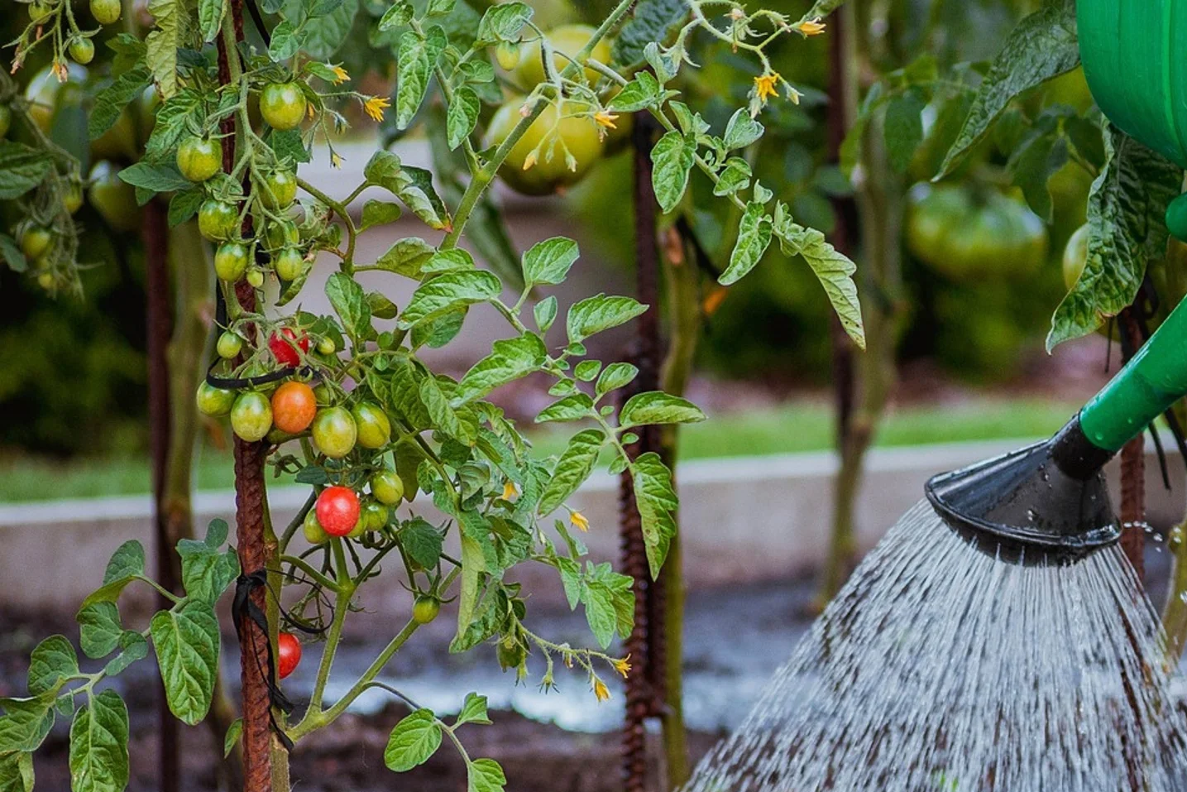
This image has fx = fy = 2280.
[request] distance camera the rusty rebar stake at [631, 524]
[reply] 4.5 ft.
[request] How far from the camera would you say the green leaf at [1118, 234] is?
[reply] 3.8 ft.
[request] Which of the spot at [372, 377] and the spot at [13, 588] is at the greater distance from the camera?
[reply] The spot at [13, 588].
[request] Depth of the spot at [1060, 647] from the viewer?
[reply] 4.1 ft.
